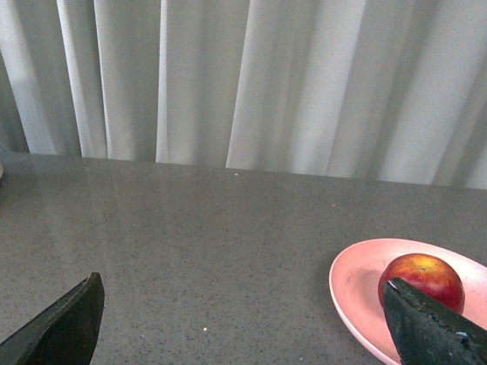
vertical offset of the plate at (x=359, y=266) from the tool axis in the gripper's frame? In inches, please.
Down 8.8in
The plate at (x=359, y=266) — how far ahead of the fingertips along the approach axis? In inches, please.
11.4in
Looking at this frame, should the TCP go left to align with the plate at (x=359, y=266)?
No
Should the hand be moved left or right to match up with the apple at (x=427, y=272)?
Right
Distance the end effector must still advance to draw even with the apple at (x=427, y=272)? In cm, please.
20.4cm
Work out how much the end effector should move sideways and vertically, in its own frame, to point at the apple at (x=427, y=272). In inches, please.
Right 8.7in; down 6.4in
